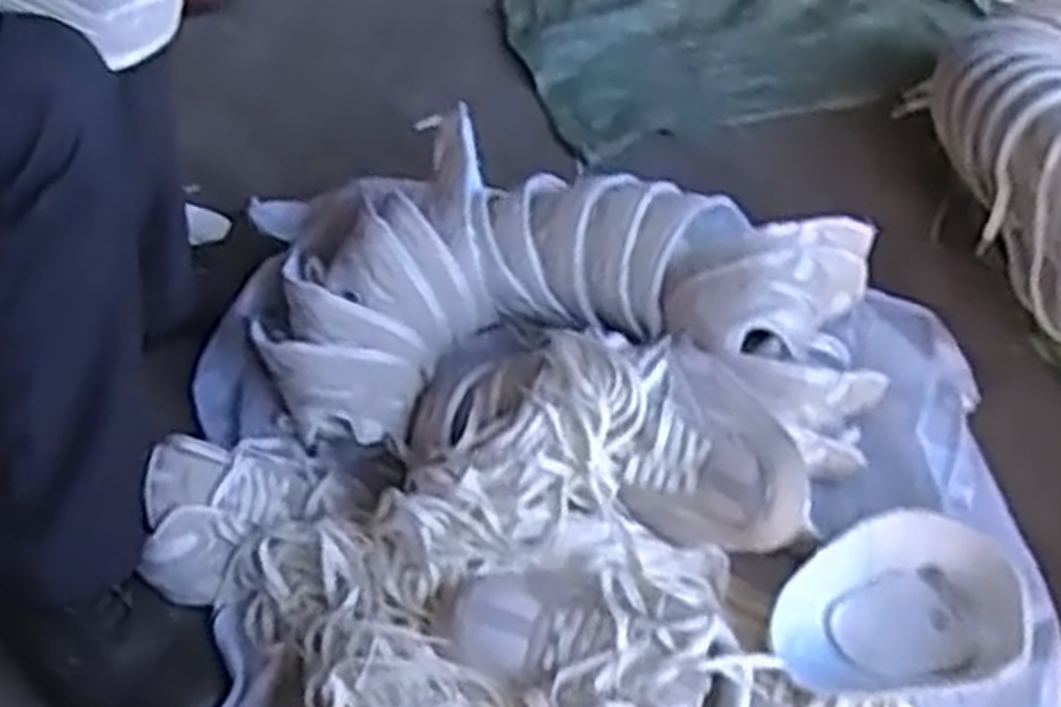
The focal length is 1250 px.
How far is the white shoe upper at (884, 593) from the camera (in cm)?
98.6
